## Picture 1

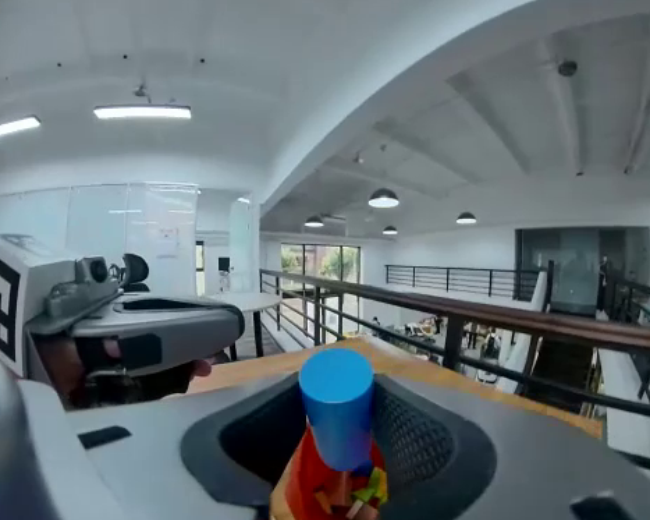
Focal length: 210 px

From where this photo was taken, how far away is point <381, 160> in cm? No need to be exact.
About 469 cm

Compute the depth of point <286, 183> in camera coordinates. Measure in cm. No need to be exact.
About 270 cm

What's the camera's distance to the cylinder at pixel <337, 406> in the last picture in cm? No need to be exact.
About 7 cm

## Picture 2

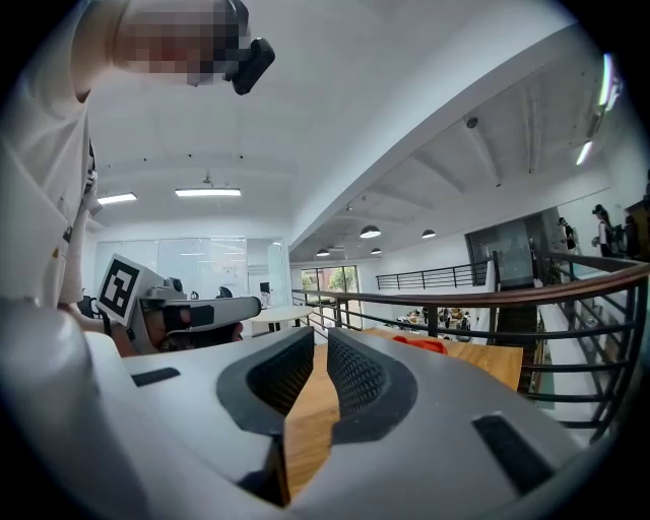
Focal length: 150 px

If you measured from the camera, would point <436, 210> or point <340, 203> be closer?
Point <340, 203>

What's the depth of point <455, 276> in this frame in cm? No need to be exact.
About 510 cm

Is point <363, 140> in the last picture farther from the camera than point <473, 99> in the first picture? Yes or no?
No

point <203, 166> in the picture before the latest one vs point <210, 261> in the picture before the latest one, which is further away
Point <210, 261> in the picture before the latest one

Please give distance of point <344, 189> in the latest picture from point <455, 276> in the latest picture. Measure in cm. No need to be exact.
About 644 cm

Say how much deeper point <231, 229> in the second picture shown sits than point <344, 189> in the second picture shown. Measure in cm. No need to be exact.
About 182 cm

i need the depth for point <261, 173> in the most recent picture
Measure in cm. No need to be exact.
About 306 cm

